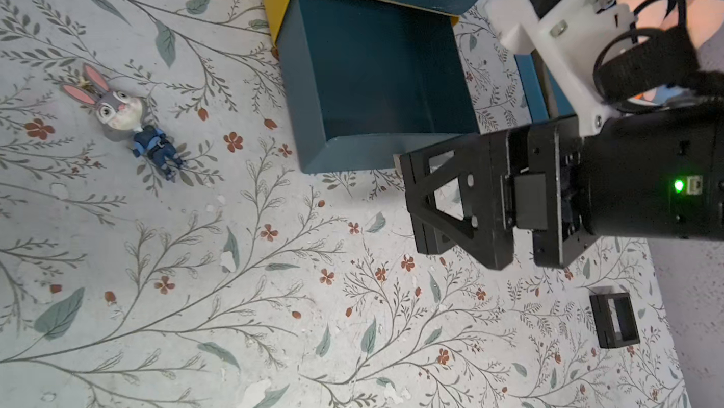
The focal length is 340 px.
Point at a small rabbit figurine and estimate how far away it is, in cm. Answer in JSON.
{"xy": [118, 108], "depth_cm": 22.8}
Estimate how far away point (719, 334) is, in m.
0.578
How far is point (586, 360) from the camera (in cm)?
46.8
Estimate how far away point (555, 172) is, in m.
0.157
